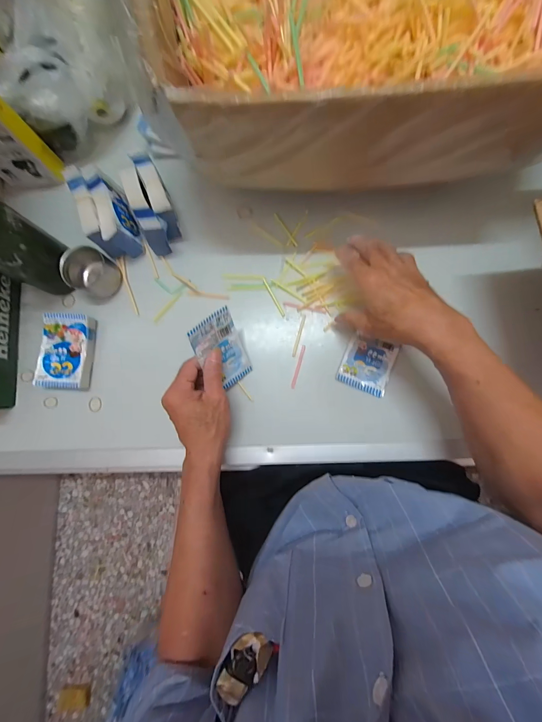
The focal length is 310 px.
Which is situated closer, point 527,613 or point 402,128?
point 527,613

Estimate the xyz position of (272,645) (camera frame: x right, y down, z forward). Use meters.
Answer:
(0.001, 0.190, 0.206)

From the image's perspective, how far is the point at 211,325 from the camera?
38.4 cm

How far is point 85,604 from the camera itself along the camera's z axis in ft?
3.511

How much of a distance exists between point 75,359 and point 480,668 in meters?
0.506

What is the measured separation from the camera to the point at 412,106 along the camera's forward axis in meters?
0.258

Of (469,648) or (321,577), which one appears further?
(321,577)

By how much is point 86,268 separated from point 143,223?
0.122m

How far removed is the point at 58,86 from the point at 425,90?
0.454 meters

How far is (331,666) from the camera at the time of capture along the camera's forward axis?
181mm

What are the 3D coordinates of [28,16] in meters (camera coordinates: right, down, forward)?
(-0.308, -0.438, 0.393)

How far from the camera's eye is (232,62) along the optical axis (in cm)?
29.4

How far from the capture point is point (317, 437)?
436 mm

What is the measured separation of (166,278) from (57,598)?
4.130 feet

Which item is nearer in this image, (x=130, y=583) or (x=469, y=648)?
(x=469, y=648)

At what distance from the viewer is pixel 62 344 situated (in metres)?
0.445

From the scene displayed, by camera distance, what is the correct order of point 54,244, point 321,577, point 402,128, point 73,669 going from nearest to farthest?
point 321,577 → point 402,128 → point 54,244 → point 73,669

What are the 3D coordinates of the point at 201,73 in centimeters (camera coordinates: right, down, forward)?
(-6.8, -27.9, 29.9)

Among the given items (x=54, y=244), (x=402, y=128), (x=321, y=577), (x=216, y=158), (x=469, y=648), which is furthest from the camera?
(x=54, y=244)

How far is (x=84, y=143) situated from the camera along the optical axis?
48.8cm

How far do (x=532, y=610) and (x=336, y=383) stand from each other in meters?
0.296

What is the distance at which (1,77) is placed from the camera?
1.287 feet

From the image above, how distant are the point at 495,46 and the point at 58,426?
67.3cm
